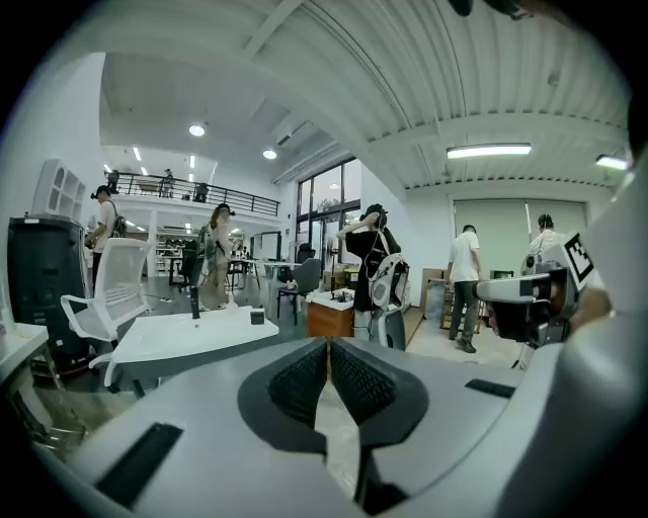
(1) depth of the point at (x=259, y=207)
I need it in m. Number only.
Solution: 6.547
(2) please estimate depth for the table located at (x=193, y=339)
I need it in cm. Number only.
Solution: 50.1
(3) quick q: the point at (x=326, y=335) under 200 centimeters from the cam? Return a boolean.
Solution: True
